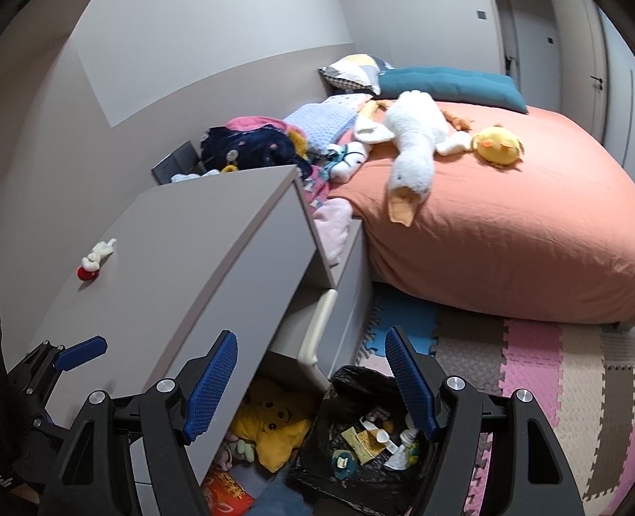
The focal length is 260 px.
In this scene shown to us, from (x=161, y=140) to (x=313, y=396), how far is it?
926 mm

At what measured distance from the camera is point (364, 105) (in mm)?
1305

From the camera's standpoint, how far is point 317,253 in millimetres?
519

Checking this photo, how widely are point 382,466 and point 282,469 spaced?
1.017ft

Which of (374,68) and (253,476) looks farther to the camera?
(374,68)

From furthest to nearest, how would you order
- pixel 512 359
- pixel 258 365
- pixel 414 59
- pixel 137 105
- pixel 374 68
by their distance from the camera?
pixel 414 59 > pixel 374 68 > pixel 512 359 > pixel 137 105 > pixel 258 365

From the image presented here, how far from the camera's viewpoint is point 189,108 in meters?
0.667

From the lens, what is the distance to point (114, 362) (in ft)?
0.674

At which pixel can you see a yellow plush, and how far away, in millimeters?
[268, 427], 682 millimeters

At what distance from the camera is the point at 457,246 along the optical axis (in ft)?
2.234

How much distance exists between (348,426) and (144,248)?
2.491ft

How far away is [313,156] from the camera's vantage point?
0.814 meters

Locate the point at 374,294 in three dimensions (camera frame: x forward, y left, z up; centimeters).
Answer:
(107.0, -24.2, -15.3)

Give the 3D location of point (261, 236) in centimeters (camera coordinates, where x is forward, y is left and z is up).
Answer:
(33.8, 7.5, 2.9)

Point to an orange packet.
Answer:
[224,497]

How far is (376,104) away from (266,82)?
72.1cm

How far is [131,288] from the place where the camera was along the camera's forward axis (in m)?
0.290

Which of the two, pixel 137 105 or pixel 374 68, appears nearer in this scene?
pixel 137 105

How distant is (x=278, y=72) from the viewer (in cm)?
104.5
